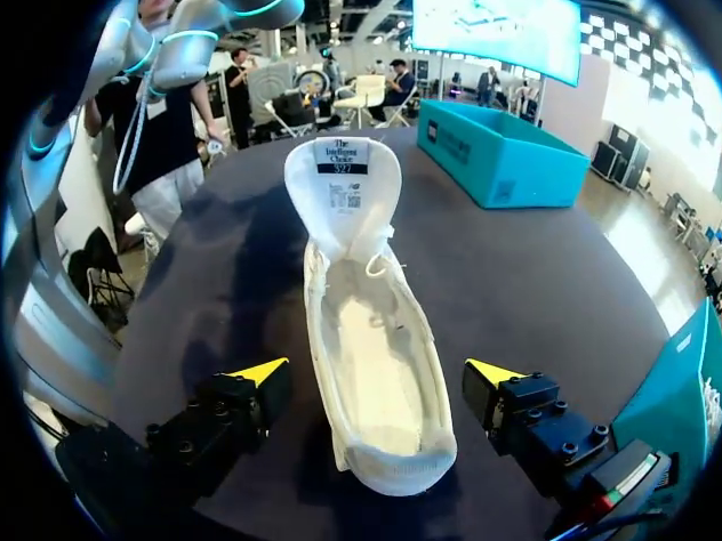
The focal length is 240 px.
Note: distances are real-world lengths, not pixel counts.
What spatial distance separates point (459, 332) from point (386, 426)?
0.125 meters

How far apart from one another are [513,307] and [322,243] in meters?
0.232

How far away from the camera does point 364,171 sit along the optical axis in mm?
155

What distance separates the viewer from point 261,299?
276mm

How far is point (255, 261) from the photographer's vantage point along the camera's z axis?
322 millimetres

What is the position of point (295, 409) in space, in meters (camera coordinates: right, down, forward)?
(-0.063, 0.127, 0.190)

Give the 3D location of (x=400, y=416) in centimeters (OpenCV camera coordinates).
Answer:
(3.1, 12.0, 17.0)

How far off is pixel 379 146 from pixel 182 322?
31.6 centimetres

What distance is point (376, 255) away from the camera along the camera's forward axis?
0.179 metres

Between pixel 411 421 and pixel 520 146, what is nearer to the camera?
pixel 411 421

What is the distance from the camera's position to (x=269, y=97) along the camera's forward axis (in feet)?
7.257

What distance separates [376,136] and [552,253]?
618 millimetres

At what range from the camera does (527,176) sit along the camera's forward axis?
33.6 cm

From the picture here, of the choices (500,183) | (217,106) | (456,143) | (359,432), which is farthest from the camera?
(217,106)

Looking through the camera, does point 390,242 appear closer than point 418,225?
Yes

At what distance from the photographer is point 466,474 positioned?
0.444ft

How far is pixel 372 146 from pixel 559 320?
0.295 metres

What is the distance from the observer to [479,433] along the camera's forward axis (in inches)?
6.31

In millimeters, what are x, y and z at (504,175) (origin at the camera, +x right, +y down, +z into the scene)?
(239, -164, 332)

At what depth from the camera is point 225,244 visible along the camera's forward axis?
354 millimetres

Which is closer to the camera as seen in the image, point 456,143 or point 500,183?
point 500,183

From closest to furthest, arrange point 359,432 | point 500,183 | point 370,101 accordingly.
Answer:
point 359,432, point 500,183, point 370,101

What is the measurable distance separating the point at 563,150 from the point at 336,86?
3123 mm
